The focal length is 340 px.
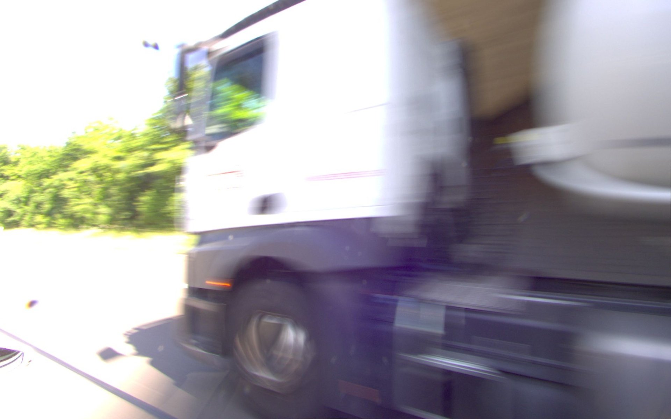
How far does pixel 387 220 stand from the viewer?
6.83ft

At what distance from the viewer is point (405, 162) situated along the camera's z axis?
2.02m

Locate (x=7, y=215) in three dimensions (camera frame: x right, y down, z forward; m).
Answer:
(-36.02, -0.06, 37.59)

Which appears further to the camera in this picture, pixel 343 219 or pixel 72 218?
pixel 72 218

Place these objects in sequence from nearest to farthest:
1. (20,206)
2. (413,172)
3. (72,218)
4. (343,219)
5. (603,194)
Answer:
(413,172) → (343,219) → (603,194) → (72,218) → (20,206)

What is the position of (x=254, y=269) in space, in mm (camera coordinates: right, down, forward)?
(-620, 389, 2603)

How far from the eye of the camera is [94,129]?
3366 cm

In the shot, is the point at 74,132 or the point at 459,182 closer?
the point at 459,182

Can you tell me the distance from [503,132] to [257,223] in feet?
6.01

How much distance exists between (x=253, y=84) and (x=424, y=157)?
1140 mm

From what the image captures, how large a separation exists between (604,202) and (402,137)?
1.64 meters

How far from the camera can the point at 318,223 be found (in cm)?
235

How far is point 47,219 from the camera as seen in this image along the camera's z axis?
33.9 m

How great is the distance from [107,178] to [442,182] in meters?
34.5

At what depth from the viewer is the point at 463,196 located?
6.09 ft

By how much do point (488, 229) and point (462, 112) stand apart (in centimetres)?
62

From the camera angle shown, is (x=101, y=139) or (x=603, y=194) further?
(x=101, y=139)

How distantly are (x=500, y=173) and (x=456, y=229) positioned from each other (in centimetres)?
36

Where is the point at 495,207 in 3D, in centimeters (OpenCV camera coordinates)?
(82, -4, 177)

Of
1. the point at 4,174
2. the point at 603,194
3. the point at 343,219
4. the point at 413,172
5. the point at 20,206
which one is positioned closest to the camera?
the point at 413,172

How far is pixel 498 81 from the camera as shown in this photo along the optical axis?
1755 millimetres

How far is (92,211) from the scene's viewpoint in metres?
28.4

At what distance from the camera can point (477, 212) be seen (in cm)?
183
